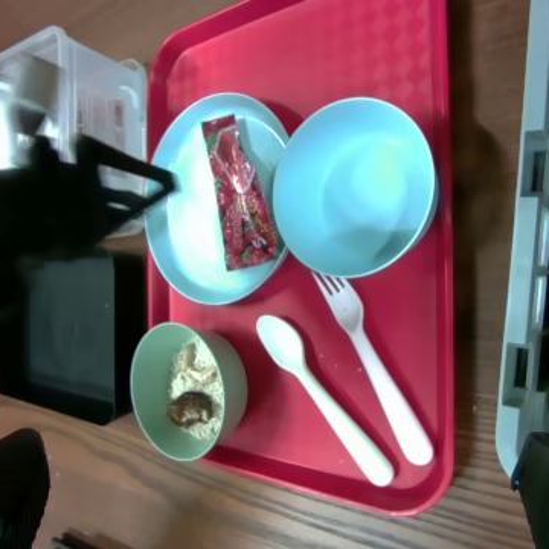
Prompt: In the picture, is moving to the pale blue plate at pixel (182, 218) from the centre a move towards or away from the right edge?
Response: away from

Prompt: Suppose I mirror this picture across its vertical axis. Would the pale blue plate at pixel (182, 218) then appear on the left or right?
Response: right

